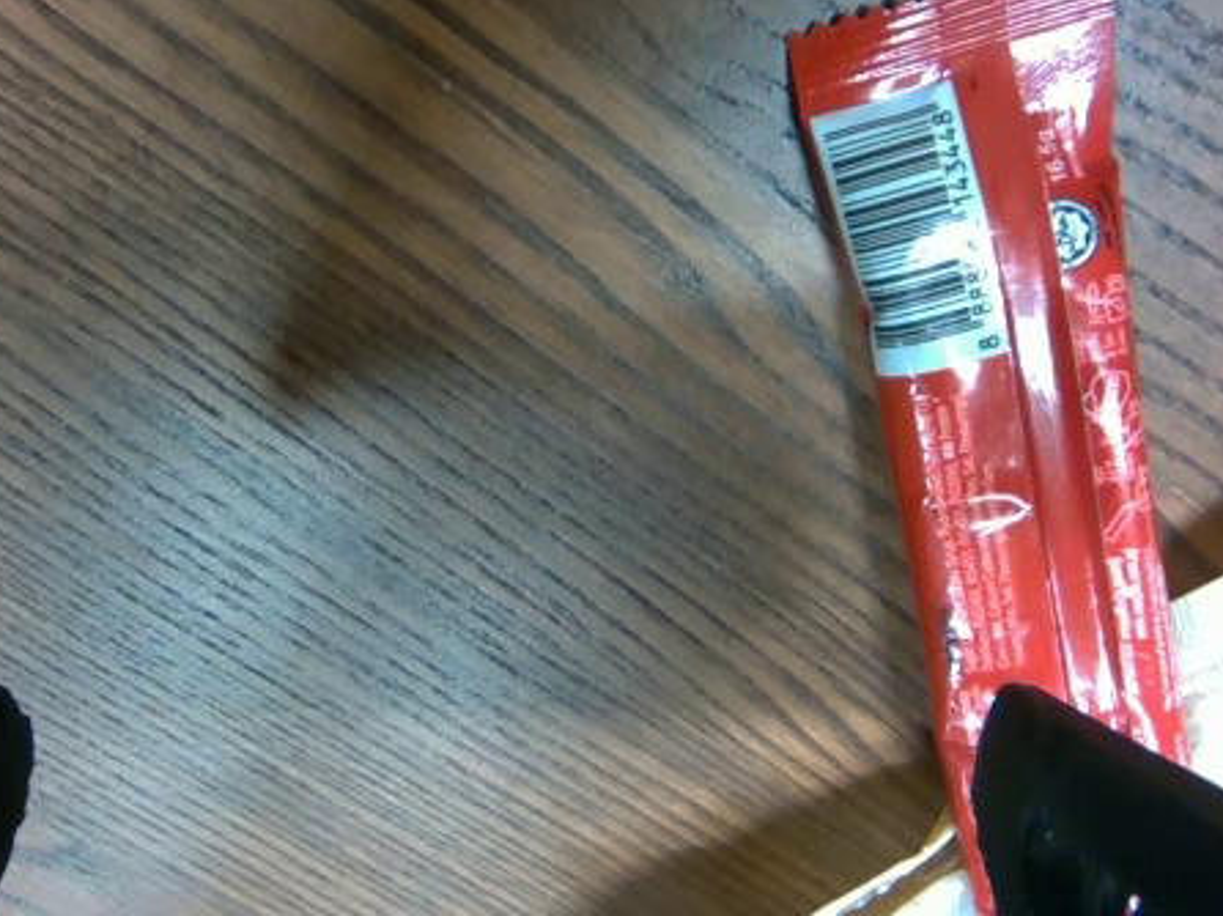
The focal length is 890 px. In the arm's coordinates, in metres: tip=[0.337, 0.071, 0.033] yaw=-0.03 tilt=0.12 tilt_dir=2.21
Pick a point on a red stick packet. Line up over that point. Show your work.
Red stick packet: pixel (958, 80)
Going straight down, the gripper lands at: (504, 551)
Gap right in the picture ≈ 0.051 m
Gap up in the picture ≈ 0.068 m
Picture right, in the arm's axes = (cos(yaw), sin(yaw)) = (cos(-0.03), sin(-0.03)) = (1.000, -0.030)
Picture up, in the arm's axes = (-sin(yaw), cos(yaw)) = (0.030, 1.000)
Move = gap right × picture right + gap up × picture up = 0.051 × (1.000, -0.030) + 0.068 × (0.030, 1.000) = (0.053, 0.066) m
Target = tip + move = (0.337, 0.071) + (0.053, 0.066) = (0.390, 0.137) m
Length of the move = √(0.053² + 0.066²) = 0.085 m
Lined up already (within 0.02 m)? 0.085 ≥ 0.02, so no
